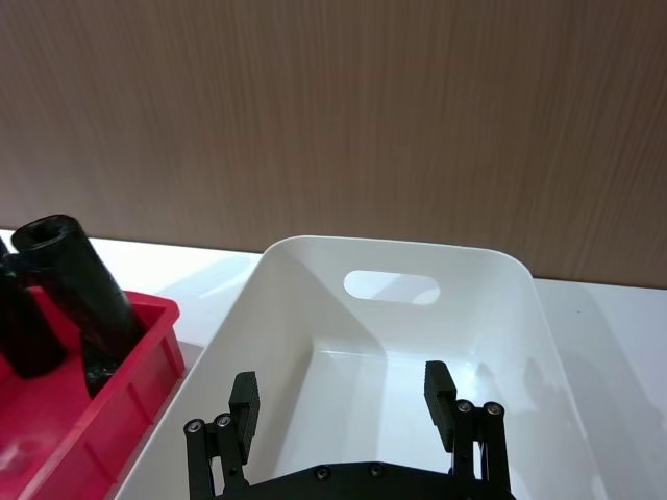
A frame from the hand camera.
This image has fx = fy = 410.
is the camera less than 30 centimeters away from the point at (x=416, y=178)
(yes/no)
No.
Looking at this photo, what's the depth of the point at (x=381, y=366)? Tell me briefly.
36 centimeters.
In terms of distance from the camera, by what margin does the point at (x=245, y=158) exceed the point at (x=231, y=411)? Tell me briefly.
Something like 32 centimeters.
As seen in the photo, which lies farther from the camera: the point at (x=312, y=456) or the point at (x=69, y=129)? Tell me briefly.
The point at (x=69, y=129).
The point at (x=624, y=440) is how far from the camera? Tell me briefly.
The camera is 31 centimeters from the point at (x=624, y=440).
